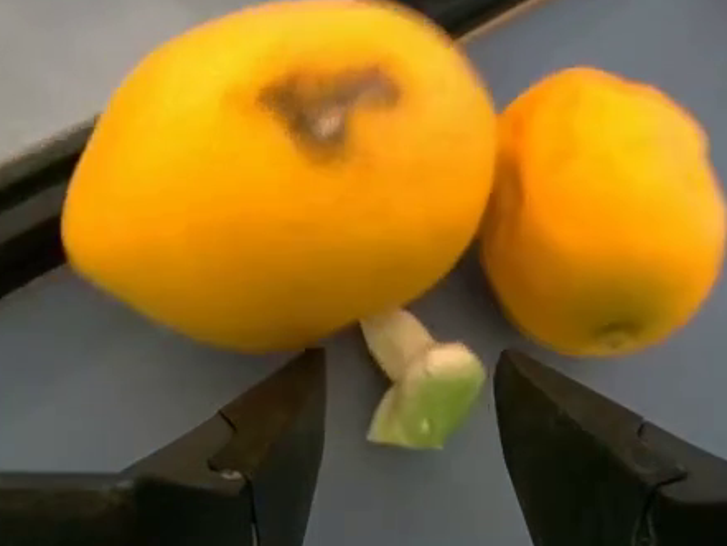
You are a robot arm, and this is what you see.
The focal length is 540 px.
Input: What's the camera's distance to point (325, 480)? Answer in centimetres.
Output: Approximately 12.3 cm
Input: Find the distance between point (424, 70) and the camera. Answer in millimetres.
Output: Approximately 96 mm
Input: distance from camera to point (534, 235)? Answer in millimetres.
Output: Approximately 119 mm
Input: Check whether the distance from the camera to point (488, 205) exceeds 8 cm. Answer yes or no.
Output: Yes
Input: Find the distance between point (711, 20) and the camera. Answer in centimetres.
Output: Approximately 23.8 cm
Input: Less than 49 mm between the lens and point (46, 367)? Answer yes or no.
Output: No
